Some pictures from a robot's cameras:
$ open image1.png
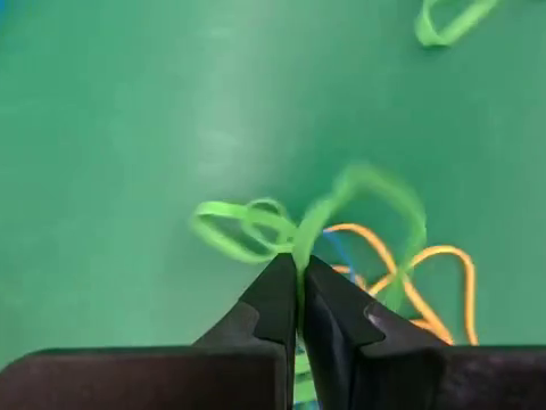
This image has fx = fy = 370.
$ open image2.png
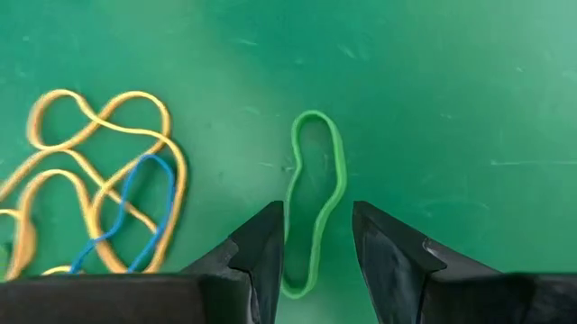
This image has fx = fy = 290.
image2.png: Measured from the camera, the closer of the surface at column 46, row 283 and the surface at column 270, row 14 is the surface at column 46, row 283.
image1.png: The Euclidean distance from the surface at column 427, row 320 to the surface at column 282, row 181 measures 0.088 m.
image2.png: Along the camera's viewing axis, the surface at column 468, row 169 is 0.121 m out.
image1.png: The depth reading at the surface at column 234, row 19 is 0.156 m.
